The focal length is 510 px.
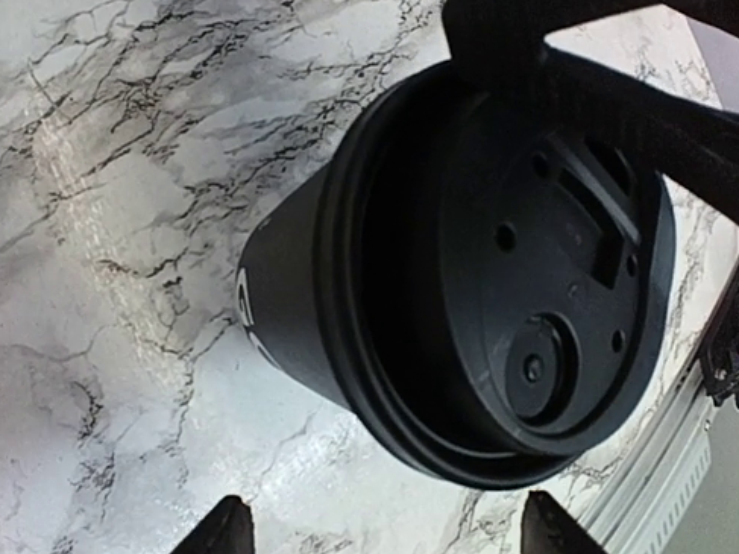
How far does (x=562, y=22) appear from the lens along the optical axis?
5.9 cm

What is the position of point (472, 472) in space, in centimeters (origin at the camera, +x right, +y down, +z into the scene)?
(1.8, 3.4, 8.3)

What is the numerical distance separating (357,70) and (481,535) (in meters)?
0.23

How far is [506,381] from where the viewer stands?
78mm

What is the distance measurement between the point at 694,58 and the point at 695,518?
45.3cm

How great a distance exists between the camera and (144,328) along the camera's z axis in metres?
0.16

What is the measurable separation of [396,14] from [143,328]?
0.18 meters

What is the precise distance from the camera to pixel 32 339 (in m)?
0.14

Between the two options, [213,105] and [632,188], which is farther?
[213,105]

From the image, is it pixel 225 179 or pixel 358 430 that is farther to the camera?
pixel 358 430

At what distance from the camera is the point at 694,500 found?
36.1 centimetres

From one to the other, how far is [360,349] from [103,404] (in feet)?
0.39

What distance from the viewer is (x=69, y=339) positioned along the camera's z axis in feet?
0.48

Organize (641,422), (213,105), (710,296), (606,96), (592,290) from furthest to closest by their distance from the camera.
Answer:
(710,296) > (641,422) > (213,105) > (592,290) > (606,96)

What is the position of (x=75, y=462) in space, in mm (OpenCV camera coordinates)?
(-97, 62, 143)

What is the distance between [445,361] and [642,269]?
0.06 metres

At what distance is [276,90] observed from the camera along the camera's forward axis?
0.623ft

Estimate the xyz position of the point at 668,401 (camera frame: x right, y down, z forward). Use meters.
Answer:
(0.223, 0.096, 0.332)

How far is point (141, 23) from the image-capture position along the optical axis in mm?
162

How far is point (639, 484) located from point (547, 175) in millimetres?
321

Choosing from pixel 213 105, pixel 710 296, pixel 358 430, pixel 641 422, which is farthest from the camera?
pixel 710 296

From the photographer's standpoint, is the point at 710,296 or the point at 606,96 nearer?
the point at 606,96

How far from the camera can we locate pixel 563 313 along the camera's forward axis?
0.283 ft
